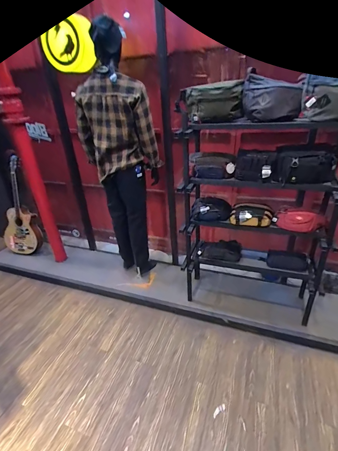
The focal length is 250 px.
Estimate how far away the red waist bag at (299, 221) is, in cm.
150.9
